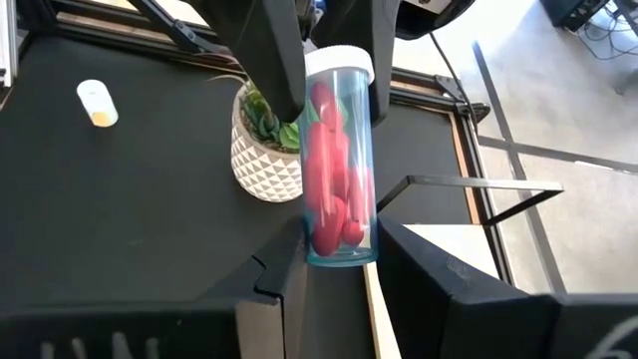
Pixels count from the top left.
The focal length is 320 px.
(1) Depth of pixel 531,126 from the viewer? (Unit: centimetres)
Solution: Its depth is about 219.3cm.
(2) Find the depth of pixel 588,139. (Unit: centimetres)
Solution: Depth: 228.6cm.
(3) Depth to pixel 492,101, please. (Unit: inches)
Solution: That's 87.0in.
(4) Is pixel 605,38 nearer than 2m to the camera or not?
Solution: no
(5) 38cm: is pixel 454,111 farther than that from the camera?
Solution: yes
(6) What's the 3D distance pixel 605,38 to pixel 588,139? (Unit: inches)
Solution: Estimated: 66.4in.
